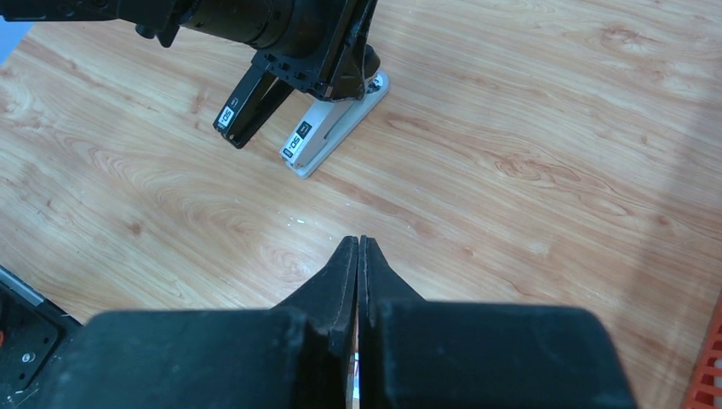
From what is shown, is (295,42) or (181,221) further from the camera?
(181,221)

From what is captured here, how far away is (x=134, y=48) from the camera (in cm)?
49.6

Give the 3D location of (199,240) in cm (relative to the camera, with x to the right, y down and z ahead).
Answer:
(-17.6, 4.3, 40.6)

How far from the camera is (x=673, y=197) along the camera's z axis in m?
0.348

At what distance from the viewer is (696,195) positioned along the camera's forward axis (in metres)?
0.345

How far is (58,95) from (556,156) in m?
0.633

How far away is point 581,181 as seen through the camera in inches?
14.34

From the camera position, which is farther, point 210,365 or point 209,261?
point 209,261

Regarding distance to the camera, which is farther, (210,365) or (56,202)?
(56,202)

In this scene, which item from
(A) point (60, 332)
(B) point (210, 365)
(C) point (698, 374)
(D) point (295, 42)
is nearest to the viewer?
(B) point (210, 365)

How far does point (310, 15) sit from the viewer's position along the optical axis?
0.264 meters

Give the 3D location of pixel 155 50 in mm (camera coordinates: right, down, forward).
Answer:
(-274, -205, 490)

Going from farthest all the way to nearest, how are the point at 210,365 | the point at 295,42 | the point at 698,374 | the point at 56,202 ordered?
the point at 56,202
the point at 698,374
the point at 295,42
the point at 210,365

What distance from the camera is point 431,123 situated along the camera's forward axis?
404 mm

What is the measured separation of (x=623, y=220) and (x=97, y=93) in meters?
0.641

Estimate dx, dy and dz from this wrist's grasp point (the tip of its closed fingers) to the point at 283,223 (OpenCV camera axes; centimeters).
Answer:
(-7.4, 0.5, 24.8)

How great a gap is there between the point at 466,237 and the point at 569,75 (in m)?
0.214

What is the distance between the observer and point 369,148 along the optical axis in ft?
1.334

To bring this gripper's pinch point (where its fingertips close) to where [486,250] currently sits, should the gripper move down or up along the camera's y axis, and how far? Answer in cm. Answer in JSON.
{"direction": "down", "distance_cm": 2.9}

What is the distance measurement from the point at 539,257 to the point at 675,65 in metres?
0.256

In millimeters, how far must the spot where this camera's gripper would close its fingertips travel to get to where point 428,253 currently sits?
234

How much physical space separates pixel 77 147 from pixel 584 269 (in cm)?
60.3

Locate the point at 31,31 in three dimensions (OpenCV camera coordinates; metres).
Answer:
(-0.478, -0.252, 0.533)

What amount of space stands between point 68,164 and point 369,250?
0.506 meters

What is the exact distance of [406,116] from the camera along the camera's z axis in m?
0.410

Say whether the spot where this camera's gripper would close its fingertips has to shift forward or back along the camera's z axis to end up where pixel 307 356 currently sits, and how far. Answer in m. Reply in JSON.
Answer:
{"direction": "back", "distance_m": 0.108}

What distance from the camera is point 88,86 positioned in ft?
1.608
